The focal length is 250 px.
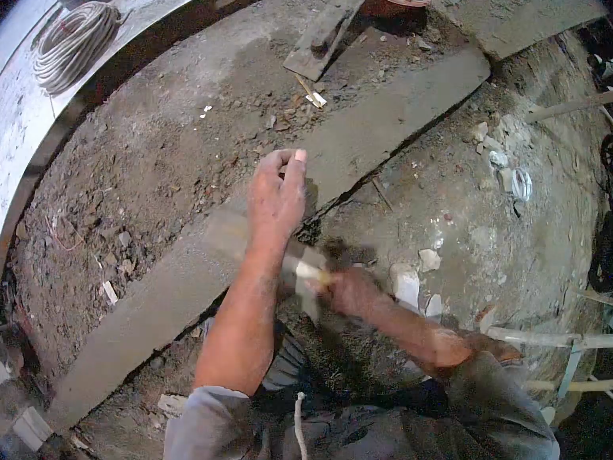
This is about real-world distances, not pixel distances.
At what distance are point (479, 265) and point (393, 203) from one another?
0.442 m

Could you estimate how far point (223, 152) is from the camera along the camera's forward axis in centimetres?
55.1

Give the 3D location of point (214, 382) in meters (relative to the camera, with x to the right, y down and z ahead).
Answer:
(-0.113, 0.184, 0.240)

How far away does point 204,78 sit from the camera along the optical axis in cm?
52.8

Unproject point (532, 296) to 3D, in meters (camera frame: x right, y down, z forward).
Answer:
(1.179, 0.336, 0.820)

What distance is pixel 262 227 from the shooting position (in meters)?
0.266

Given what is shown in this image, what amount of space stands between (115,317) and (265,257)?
608 mm

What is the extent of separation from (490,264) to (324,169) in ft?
2.441

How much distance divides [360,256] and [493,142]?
2.264 ft

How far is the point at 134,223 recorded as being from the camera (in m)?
0.528

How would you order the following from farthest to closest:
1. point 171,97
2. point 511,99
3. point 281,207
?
1. point 511,99
2. point 171,97
3. point 281,207

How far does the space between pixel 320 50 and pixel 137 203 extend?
0.638 metres

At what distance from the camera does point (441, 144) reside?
649mm

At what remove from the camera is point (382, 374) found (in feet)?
0.970

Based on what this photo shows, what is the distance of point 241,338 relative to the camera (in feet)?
0.834

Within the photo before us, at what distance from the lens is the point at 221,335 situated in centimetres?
25.1

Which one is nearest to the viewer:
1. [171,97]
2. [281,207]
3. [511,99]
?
[281,207]

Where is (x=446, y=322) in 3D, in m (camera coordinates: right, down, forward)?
(0.487, 0.317, 0.703)

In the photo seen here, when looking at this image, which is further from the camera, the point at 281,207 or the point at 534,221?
the point at 534,221

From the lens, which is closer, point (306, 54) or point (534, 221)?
point (306, 54)

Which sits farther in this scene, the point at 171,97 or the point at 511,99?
the point at 511,99

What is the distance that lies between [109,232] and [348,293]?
0.623 m

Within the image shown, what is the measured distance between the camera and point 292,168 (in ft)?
0.939
